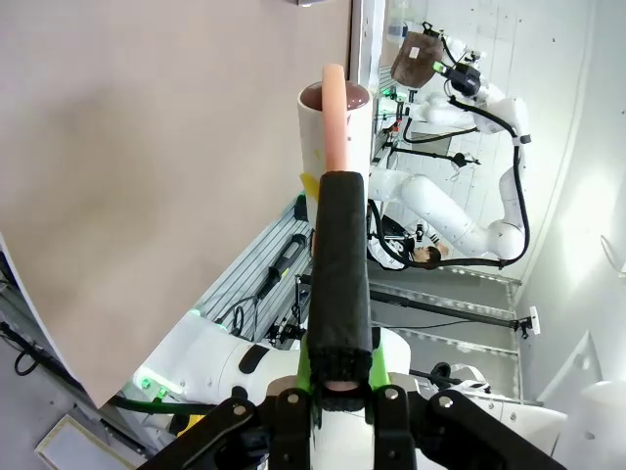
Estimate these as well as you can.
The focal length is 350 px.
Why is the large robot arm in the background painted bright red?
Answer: It isn't red; the large robot arm in the background is white.
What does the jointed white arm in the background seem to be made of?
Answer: It seems to be made of metal or hard plastic with a smooth white finish.
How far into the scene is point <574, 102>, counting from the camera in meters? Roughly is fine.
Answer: Roughly 2.9 metres.
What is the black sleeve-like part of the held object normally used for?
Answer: Gripping or holding it
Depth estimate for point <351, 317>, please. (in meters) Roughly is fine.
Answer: Roughly 0.1 metres.
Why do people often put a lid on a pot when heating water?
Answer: A lid keeps the heat in, so the water boils faster.
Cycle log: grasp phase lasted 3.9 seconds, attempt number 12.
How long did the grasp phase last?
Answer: The grasp phase lasted 3.9 seconds.
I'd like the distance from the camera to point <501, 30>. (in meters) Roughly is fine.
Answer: Approximately 2.9 metres.
